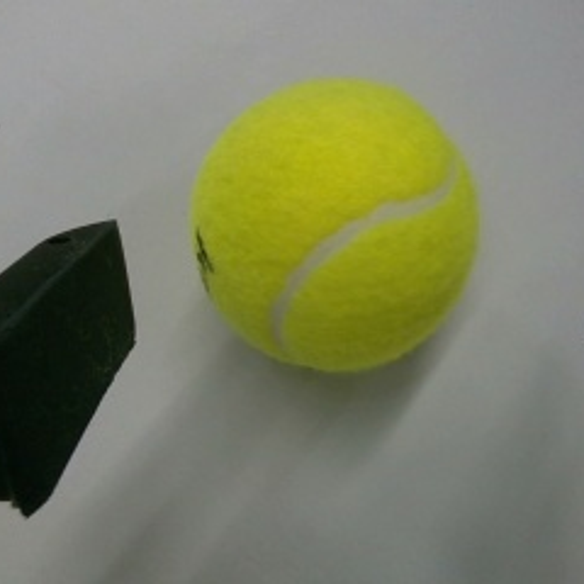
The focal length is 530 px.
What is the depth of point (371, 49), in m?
0.193
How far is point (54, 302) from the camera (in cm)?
7.5
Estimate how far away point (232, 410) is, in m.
0.137
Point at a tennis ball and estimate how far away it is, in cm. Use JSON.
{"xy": [337, 212], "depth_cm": 9.4}
